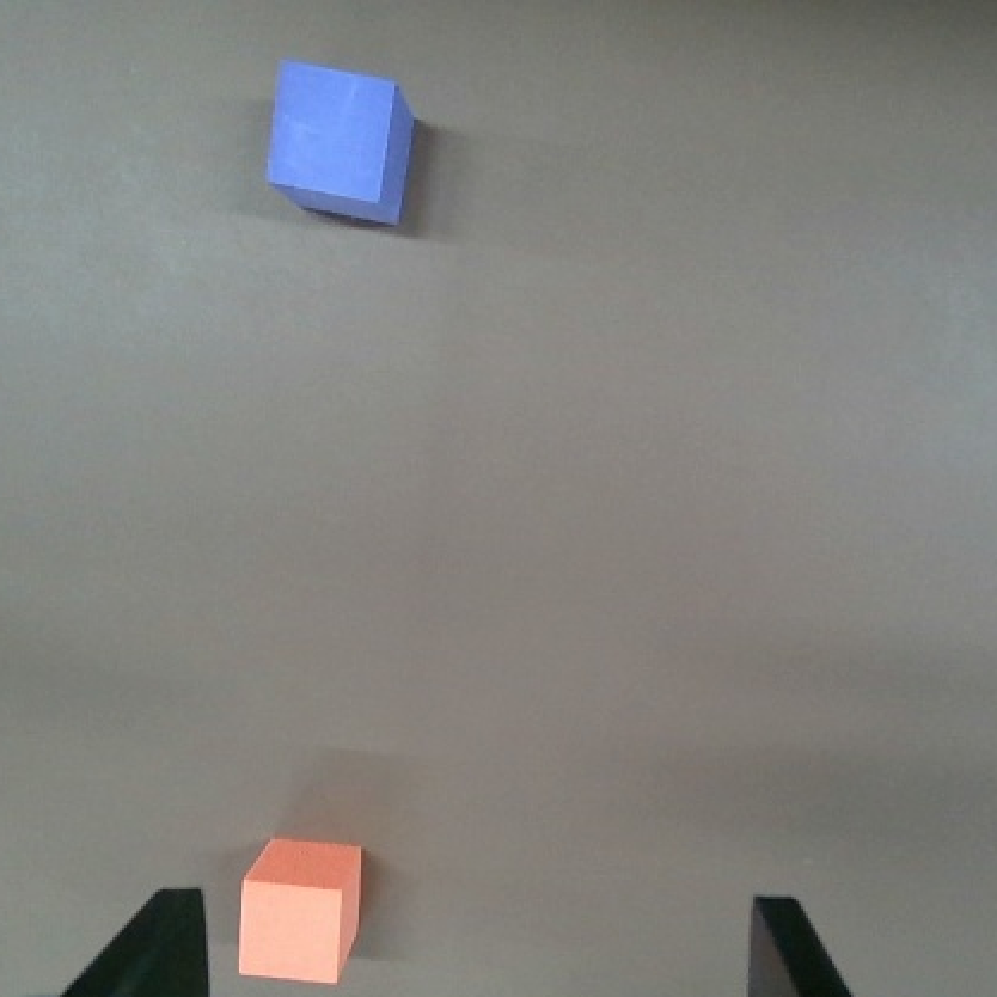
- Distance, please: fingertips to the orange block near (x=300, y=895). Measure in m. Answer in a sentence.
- The gap between the jaw tips and the orange block near (x=300, y=895) is about 0.434 meters.
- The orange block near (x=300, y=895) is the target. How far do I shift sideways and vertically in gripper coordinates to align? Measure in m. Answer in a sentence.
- The alignment correction needed for the orange block near (x=300, y=895) in gripper coordinates is 0.135 meters to the left and 0.175 meters down.
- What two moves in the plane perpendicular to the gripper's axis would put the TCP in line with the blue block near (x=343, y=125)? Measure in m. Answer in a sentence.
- Aligning the claw with the blue block near (x=343, y=125) in the gripper's frame takes 0.091 meters to the left and 0.254 meters up.
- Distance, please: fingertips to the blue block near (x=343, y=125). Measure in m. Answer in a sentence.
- The gap between the jaw tips and the blue block near (x=343, y=125) is about 0.433 meters.
